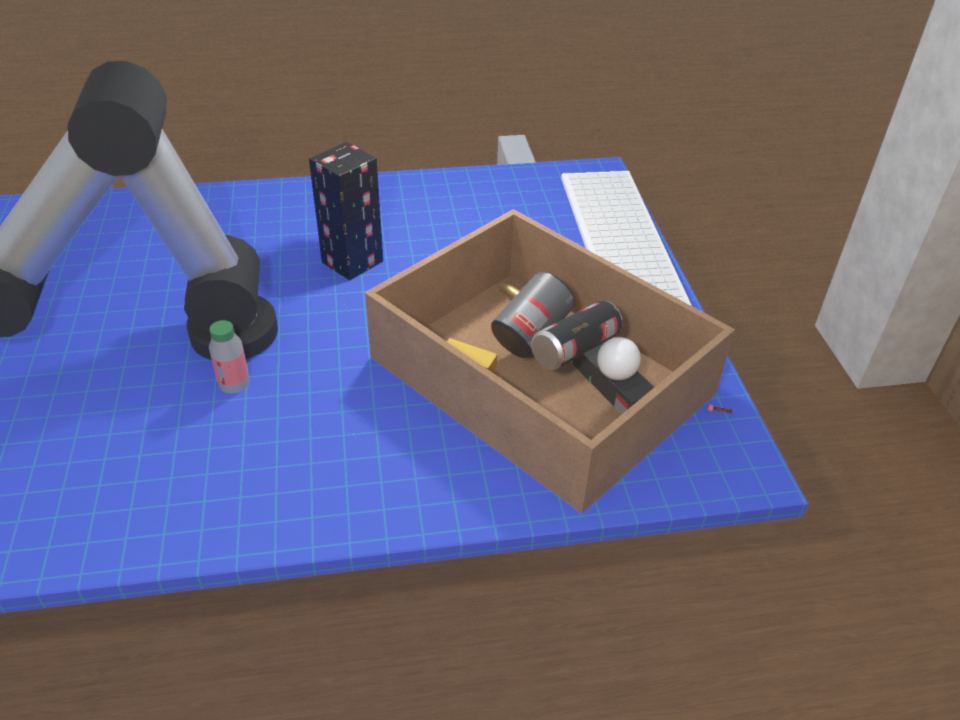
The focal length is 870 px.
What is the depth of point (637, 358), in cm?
116.1
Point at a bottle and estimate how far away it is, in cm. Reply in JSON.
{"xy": [228, 358], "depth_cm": 117.1}
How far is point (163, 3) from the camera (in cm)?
464.7
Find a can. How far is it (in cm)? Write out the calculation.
Position in the image: (576, 334)
Edges: (568, 317), (585, 351)
Size in the image = √((585 - 568)² + (351 - 317)²) = 38 px
Physical size ≈ 4.9 cm
Depth = focal length · physical size / size in the image = 870 · 4.9 / 38 = 112.2 cm
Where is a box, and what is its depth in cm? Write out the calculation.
Position in the image: (347, 209)
Edges: (340, 144), (357, 275)
Size in the image = √((357 - 340)² + (275 - 144)²) = 132 px
Physical size ≈ 20.8 cm
Depth = focal length · physical size / size in the image = 870 · 20.8 / 132 = 137.1 cm
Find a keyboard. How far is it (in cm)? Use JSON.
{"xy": [621, 227], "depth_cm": 150.7}
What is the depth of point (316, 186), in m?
1.334
